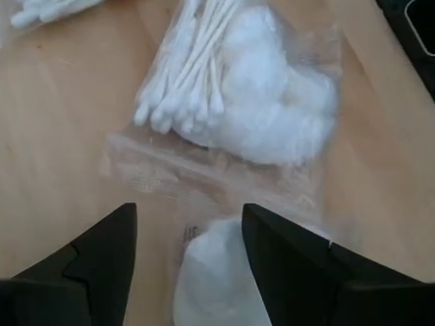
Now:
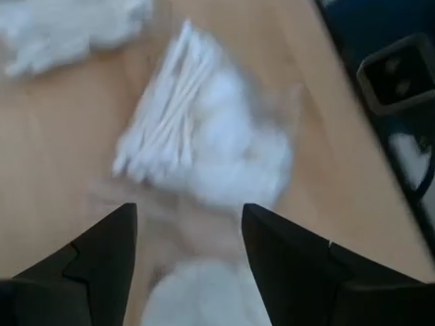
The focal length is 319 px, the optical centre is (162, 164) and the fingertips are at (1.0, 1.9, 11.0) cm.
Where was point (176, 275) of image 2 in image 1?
[210, 236]
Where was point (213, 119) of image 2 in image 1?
[244, 59]
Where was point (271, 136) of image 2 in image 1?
[310, 78]
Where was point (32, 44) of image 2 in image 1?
out of view
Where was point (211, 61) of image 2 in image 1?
out of view
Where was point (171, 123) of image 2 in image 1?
[196, 66]
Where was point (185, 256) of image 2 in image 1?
[220, 215]
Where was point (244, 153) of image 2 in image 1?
[282, 97]
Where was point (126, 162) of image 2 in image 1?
[149, 110]
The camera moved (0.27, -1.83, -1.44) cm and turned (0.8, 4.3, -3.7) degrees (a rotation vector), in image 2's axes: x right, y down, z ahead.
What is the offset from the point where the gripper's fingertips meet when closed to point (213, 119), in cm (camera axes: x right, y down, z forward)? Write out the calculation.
Same point in image 1: (244, 59)
Lens distortion: small
Corrected for the turn = (244, 59) rotated by (-0.8, -4.3, 3.7) degrees = (225, 70)
Parallax in y = 70 - 119 = -49 px
Pixels from centre = 70 - 164 = -94 px
Depth = (focal length * move down - pixels from centre * move ahead) / parallax = (319 * (-1.83) - (-94) * (-1.44)) / (-49) = (-583.77 - 135.36) / (-49) = -719.13 / (-49) = 14.7 cm
Right of the camera = (x - centre x) * depth / focal length = (213 - 162) * 14.7 / 319 = 2.4 cm
Down from the camera = (y - centre y) * depth / focal length = (119 - 164) * 14.7 / 319 = -2.1 cm
Offset = (right, down, depth) - fingertips = (2.4, -2.1, 14.7) - (1.0, 1.9, 11.0) = (1.4, -4.0, 3.7) cm
Between the fingers? no
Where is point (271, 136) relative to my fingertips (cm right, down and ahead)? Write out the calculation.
Same point in image 1: (310, 78)
Lens distortion: small
Corrected for the turn = (310, 78) rotated by (-0.8, -4.3, 3.7) degrees = (286, 94)
Parallax in y = 94 - 136 = -42 px
Pixels from centre = 94 - 164 = -70 px
Depth = (focal length * move down - pixels from centre * move ahead) / parallax = (319 * (-1.83) - (-70) * (-1.44)) / (-42) = (-583.77 - 100.8) / (-42) = -684.57 / (-42) = 16.3 cm
Right of the camera = (x - centre x) * depth / focal length = (271 - 162) * 16.3 / 319 = 5.6 cm
Down from the camera = (y - centre y) * depth / focal length = (136 - 164) * 16.3 / 319 = -1.4 cm
Offset = (right, down, depth) - fingertips = (5.6, -1.4, 16.3) - (1.0, 1.9, 11.0) = (4.6, -3.3, 5.3) cm
Between the fingers? no
